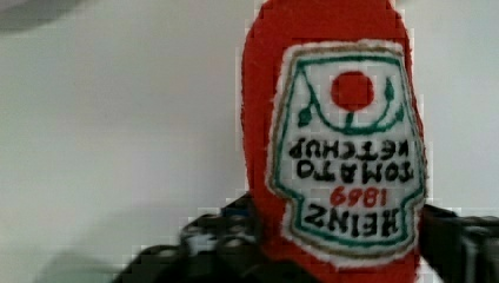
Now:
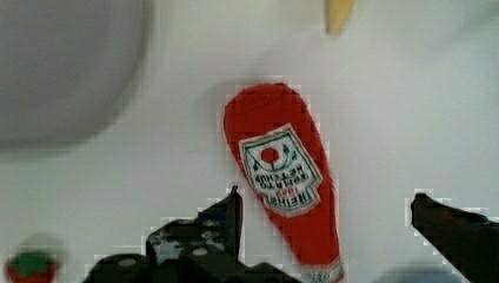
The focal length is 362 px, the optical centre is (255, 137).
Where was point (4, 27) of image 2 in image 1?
out of view
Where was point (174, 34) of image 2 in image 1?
out of view
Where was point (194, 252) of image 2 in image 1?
on the gripper
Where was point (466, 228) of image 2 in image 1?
on the gripper
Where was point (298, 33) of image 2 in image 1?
hidden
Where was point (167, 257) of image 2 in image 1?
on the gripper
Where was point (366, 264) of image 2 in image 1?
out of view
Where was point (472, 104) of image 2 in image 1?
out of view
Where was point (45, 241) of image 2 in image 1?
out of view
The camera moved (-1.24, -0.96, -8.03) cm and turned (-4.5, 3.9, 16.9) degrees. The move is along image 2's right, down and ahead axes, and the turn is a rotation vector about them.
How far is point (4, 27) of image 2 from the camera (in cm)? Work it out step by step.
Same point in image 1: out of view, so can't triangulate
Depth ≈ 27.1 cm
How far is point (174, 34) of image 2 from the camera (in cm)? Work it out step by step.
Same point in image 1: out of view, so can't triangulate
Depth ≈ 29.2 cm
